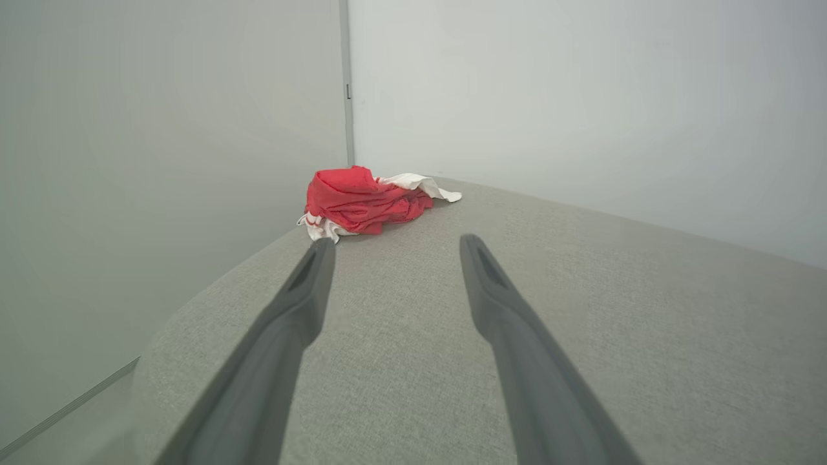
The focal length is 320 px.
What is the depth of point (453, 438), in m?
0.202
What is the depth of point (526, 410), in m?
0.058
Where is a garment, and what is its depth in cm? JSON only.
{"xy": [357, 201], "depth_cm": 35.6}
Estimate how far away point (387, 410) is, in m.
0.218
